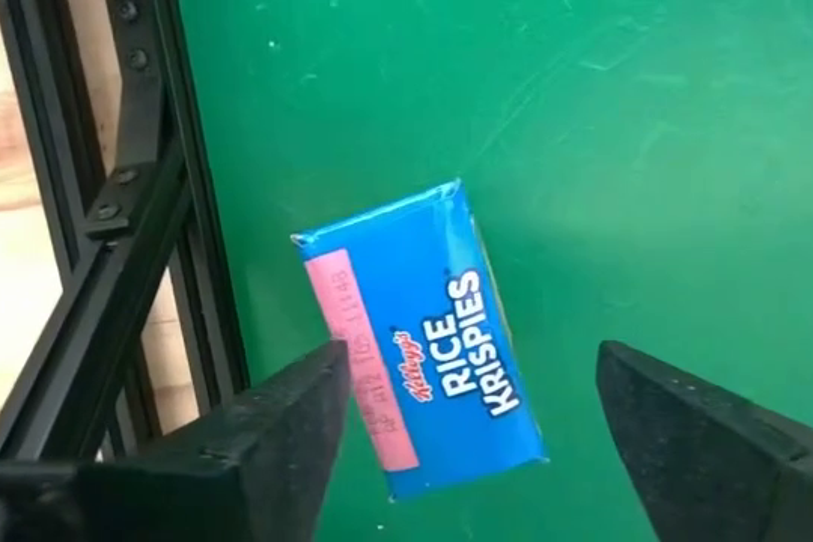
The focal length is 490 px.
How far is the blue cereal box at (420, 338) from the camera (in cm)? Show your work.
Physical span ≈ 7.0 cm
Endpoints: (376, 208), (469, 479)
Span in pixels = √((469 - 376)² + (479 - 208)²) = 287 px
Depth = focal length × physical span / span in pixels = 490 × 7.0 / 287 = 12.0 cm
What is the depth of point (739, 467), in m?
0.064
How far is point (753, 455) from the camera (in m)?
0.061
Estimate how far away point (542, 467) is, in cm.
25.3
